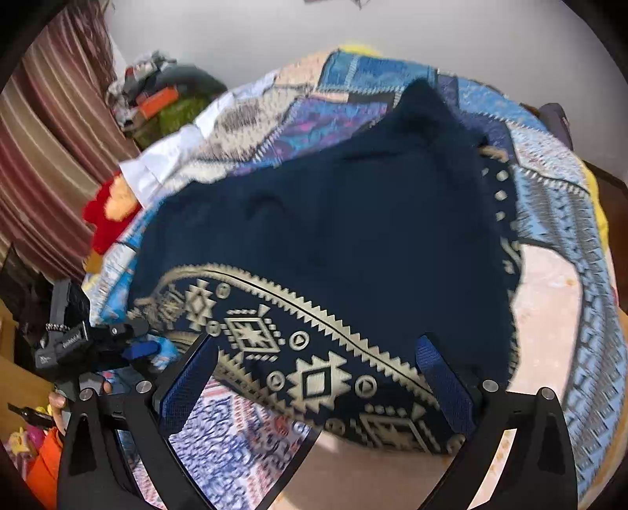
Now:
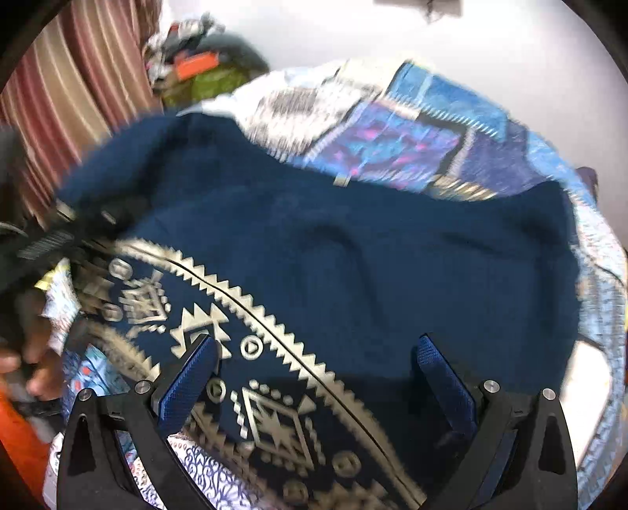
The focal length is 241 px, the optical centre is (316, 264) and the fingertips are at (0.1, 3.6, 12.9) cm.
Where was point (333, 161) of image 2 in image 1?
[275, 156]
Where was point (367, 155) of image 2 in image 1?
[304, 143]
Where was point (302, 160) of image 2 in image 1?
[251, 164]
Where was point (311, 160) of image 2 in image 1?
[258, 160]
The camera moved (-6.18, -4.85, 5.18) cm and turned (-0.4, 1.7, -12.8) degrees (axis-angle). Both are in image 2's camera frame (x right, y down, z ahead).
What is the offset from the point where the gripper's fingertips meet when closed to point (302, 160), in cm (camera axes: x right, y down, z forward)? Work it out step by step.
Same point in image 1: (251, 164)
Lens distortion: too large to triangulate
Depth: about 31.7 cm
Right of the camera: about -1.9 cm
Down from the camera: about -14.6 cm
From the fingertips = (right, down, depth) - fingertips = (-1.9, -14.6, 31.7) - (0.1, 3.6, 12.9) = (-2.0, -18.2, 18.8) cm
Between the fingers? no
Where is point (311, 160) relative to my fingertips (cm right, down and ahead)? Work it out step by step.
Same point in image 1: (258, 160)
Lens distortion: too large to triangulate
Depth: about 31.6 cm
Right of the camera: about -0.6 cm
Down from the camera: about -14.6 cm
From the fingertips = (right, down, depth) - fingertips = (-0.6, -14.6, 31.6) - (0.1, 3.6, 12.9) = (-0.7, -18.2, 18.7) cm
Between the fingers? no
